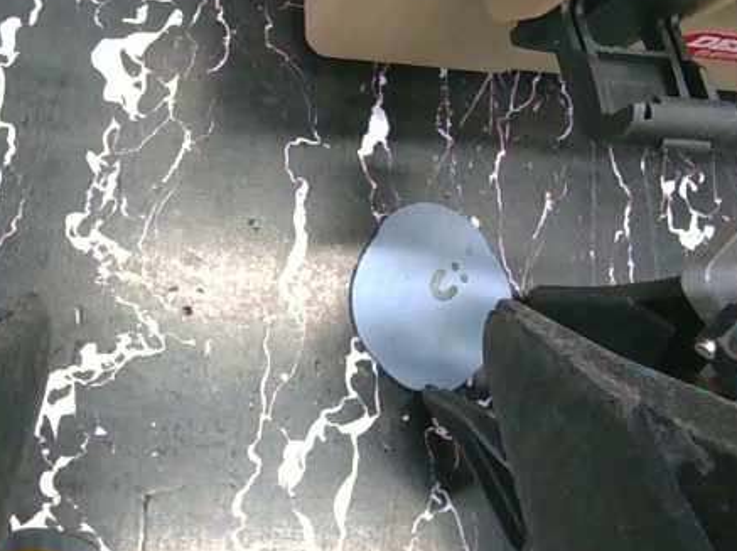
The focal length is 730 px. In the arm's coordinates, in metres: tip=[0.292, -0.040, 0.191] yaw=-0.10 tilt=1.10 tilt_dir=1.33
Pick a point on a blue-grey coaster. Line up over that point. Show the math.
Blue-grey coaster: pixel (430, 283)
Spot straight below the gripper: (162, 344)
Offset right in the image: about 0.127 m
Offset up in the image: about 0.031 m
Image right, in the arm's axes = (cos(yaw), sin(yaw)) = (cos(-0.10), sin(-0.10)) = (0.995, -0.100)
Image up, in the arm's axes = (-sin(yaw), cos(yaw)) = (0.100, 0.995)
Move = offset right * image right + offset up * image up = 0.127 * (0.995, -0.100) + 0.031 * (0.100, 0.995) = (0.129, 0.018) m
Goal = tip + move = (0.292, -0.040) + (0.129, 0.018) = (0.421, -0.022) m
Length of the move = sqrt(0.129^2 + 0.018^2) = 0.130 m
Lined up before the move (within 0.02 m)? 0.130 >= 0.02, so no
